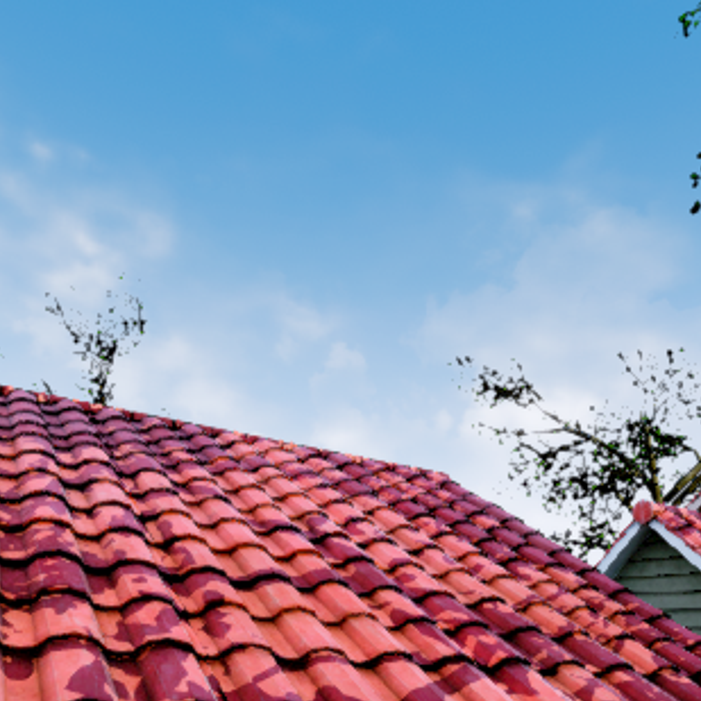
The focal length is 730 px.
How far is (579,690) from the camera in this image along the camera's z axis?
187 inches

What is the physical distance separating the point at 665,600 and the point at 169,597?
8523 millimetres

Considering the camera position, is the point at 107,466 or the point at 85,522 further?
the point at 107,466

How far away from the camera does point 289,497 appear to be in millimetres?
7067

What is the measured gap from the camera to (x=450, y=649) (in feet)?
15.1

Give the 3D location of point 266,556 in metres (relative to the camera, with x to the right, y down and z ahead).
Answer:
(-0.64, 1.60, 5.30)

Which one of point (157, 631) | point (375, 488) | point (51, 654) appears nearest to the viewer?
point (51, 654)

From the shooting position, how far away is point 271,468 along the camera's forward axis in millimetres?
7833

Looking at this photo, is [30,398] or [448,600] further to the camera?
[30,398]

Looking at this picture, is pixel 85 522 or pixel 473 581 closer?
pixel 85 522

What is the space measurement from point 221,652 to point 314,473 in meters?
4.37

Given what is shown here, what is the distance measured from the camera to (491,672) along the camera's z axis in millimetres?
4717

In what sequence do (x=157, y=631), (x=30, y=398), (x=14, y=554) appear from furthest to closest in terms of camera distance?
(x=30, y=398)
(x=14, y=554)
(x=157, y=631)

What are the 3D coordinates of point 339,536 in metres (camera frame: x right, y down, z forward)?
(-0.11, 1.70, 6.27)

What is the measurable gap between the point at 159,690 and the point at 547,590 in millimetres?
4510

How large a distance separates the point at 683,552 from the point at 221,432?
6.52 meters

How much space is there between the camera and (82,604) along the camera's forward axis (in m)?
3.79

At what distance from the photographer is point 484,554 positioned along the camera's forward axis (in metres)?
7.11

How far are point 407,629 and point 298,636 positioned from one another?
1.02 metres

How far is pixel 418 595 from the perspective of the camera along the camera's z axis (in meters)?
5.63

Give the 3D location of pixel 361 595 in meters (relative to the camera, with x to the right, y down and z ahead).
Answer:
(0.08, 1.92, 5.34)

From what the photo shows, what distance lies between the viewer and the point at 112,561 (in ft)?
14.7

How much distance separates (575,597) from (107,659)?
4645 millimetres
